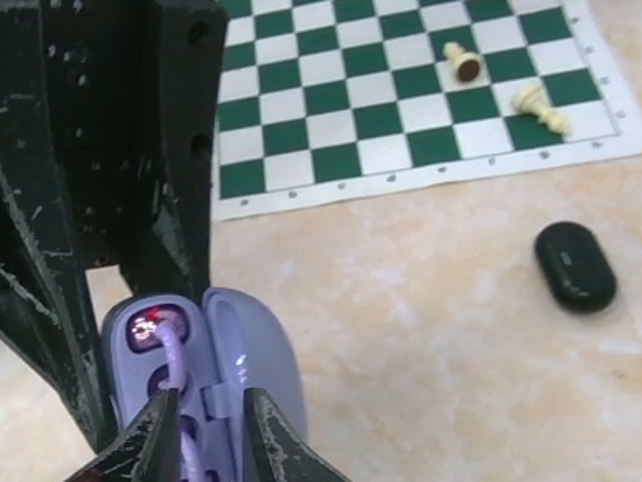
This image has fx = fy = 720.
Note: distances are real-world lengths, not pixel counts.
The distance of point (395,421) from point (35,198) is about 30.6 cm.
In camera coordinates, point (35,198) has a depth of 18.4 cm.
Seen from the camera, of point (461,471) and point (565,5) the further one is point (565,5).
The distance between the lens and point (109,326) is 18.1 cm.
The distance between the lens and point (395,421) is 43.8 cm.
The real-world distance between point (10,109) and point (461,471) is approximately 33.1 cm.
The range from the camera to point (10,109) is 18.0 cm.
